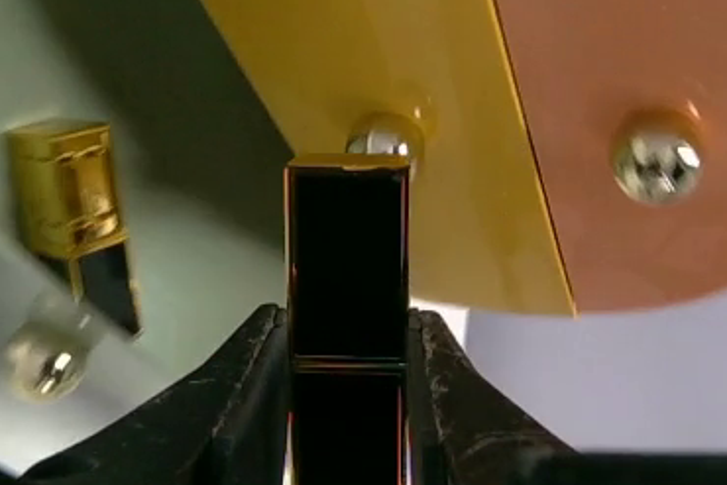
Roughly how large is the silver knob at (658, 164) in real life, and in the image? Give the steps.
Physical span ≈ 2.0 cm
Endpoints: (614, 164), (700, 164)
Apparent span = 700 − 614 = 86 px
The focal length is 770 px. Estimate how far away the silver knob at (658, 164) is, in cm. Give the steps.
Distance from the camera = focal length × physical span / apparent span = 770 × 2.0 / 86 = 17.9 cm
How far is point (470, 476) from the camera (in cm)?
6.9
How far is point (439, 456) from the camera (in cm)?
8.0
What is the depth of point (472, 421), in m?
0.089
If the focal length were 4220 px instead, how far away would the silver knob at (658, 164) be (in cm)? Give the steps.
Distance from the camera = focal length × physical span / apparent span = 4220 × 2.0 / 86 = 98.1 cm
